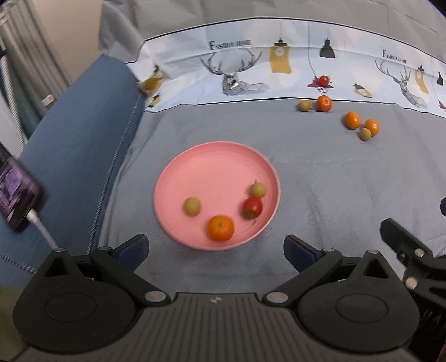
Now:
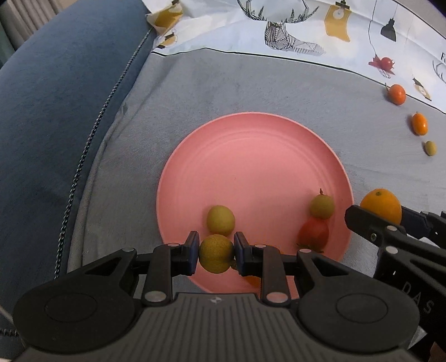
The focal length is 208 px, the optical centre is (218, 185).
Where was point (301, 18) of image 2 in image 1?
[250, 64]
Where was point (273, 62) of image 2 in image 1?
[228, 106]
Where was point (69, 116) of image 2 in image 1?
[97, 155]
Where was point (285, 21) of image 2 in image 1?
[238, 70]
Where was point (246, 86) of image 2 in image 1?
[209, 127]
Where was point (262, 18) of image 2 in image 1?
[221, 71]
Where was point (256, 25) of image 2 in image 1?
[216, 79]
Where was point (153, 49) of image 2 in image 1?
[145, 108]
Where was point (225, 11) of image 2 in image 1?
[195, 70]
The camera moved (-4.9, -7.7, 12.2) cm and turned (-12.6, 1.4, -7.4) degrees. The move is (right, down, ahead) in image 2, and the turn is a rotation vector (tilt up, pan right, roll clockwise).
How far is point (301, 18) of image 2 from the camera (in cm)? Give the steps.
Match in image 1: (250, 64)
Lens distortion: too large to triangulate
Depth ≈ 32.1 cm
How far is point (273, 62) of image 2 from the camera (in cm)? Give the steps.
Match in image 1: (228, 106)
Lens distortion: too large to triangulate
Depth ≈ 29.8 cm
